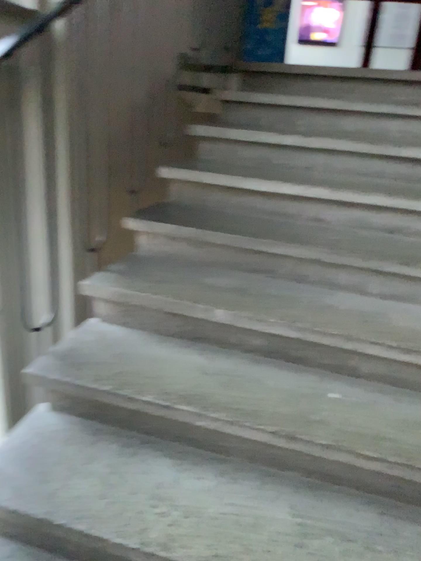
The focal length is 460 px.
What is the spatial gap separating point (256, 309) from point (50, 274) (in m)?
1.03

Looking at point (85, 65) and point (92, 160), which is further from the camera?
point (92, 160)

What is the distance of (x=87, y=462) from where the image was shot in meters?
1.27

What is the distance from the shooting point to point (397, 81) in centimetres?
249

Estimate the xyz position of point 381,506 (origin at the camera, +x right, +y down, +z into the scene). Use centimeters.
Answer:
(44, 59, 119)

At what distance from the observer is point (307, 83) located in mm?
2625

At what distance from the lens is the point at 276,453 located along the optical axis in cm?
126

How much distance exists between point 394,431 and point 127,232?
1660mm

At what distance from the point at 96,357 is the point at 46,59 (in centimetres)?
122

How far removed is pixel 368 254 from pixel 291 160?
2.39 feet

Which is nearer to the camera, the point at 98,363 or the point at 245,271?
the point at 98,363

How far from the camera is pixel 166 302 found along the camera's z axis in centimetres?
152

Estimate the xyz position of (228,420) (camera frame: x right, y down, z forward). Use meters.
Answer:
(0.05, 0.39, 1.25)

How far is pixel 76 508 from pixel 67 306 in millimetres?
1083

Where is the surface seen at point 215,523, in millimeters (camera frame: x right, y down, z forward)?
(13, 602, 1121)

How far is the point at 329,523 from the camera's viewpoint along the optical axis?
3.75 ft

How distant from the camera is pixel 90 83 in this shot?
2111 millimetres

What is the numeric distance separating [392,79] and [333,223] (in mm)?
1148

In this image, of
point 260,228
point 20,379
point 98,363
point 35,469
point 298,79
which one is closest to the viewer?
point 35,469

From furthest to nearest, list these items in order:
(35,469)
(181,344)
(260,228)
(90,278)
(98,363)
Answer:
(260,228) > (90,278) > (181,344) > (98,363) > (35,469)

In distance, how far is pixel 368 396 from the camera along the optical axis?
4.52 feet

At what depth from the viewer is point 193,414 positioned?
1.27m

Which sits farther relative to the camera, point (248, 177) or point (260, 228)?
point (248, 177)
